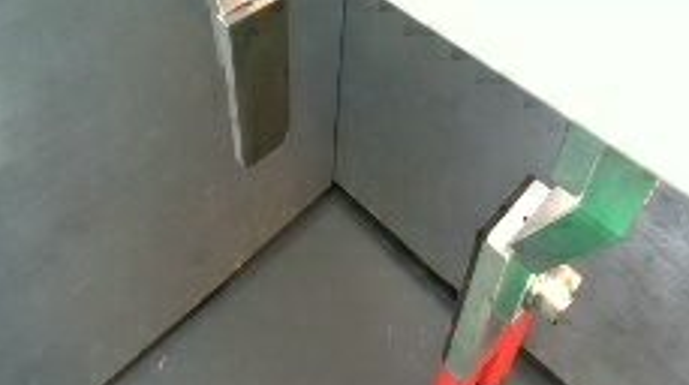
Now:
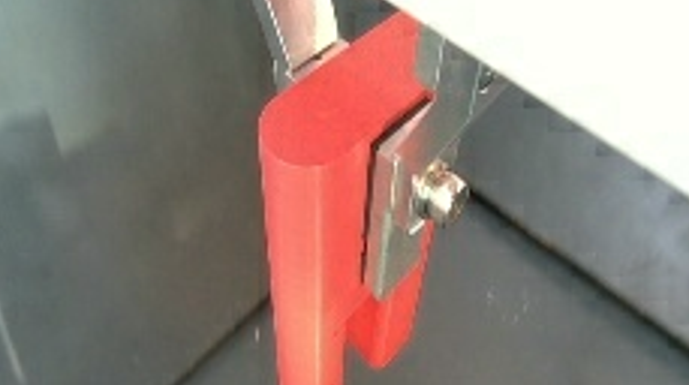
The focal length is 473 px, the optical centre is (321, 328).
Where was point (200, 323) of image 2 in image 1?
[101, 351]
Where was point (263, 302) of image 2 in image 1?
[169, 331]
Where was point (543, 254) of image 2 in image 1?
[445, 290]
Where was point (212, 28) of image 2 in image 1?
[117, 68]
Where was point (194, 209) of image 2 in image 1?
[96, 241]
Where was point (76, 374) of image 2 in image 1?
out of view
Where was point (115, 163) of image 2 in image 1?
[14, 198]
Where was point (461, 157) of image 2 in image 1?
[374, 194]
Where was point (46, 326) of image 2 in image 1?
out of view
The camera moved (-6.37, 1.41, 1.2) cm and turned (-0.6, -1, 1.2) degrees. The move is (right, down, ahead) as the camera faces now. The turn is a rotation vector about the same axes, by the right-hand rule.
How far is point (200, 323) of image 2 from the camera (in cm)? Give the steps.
In image 1: (101, 351)
Lens distortion: small
With the camera's turn undone = (101, 351) rotated by (0.6, 1, -1.2) degrees = (112, 350)
Parallax in x = 112 - 200 = -88 px
Pixels from centre = 112 - 321 = -209 px
Depth = (focal length * move right - pixels from centre * move ahead) / parallax = (473 * (-6.37) - (-209) * 1.2) / (-88) = (-3013.01 - (-250.8)) / (-88) = -2762.21 / (-88) = 31.4 cm
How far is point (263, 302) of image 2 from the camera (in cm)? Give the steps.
In image 1: (169, 331)
Lens distortion: small
With the camera's turn undone = (169, 331) rotated by (0.6, 1, -1.2) degrees = (178, 329)
Parallax in x = 178 - 263 = -85 px
Pixels from centre = 178 - 321 = -143 px
Depth = (focal length * move right - pixels from centre * move ahead) / parallax = (473 * (-6.37) - (-143) * 1.2) / (-85) = (-3013.01 - (-171.6)) / (-85) = -2841.41 / (-85) = 33.4 cm
